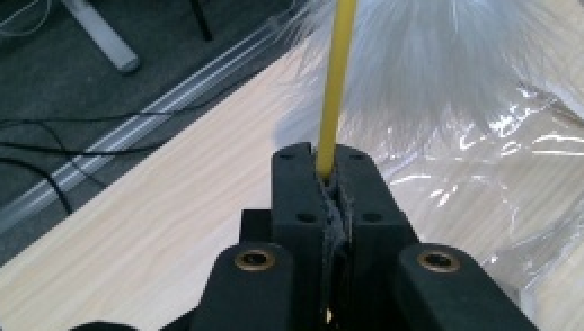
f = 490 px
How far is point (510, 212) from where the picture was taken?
0.427 metres
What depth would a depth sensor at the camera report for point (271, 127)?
0.511 metres
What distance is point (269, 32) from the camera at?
1.468 metres
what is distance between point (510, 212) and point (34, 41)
1.656 metres
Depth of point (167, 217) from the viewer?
0.473 metres
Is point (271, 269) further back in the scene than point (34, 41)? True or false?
False
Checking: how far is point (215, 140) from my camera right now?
0.512 metres
